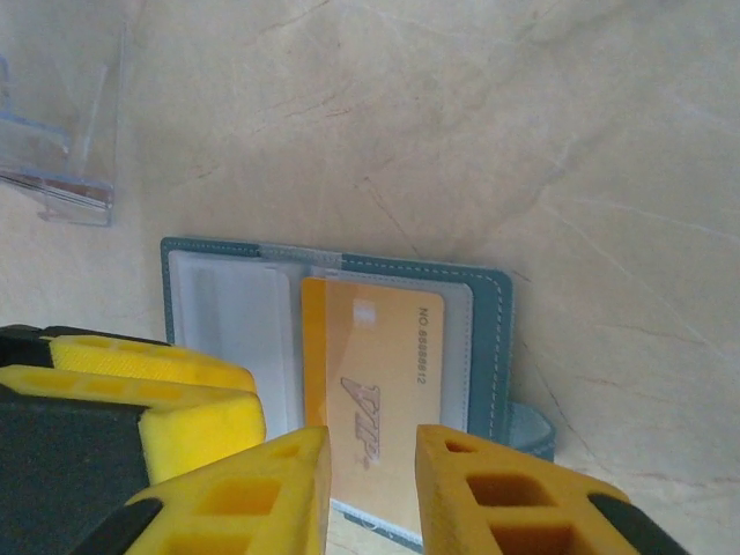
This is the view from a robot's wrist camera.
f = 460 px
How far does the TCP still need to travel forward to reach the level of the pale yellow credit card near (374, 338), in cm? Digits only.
6.0
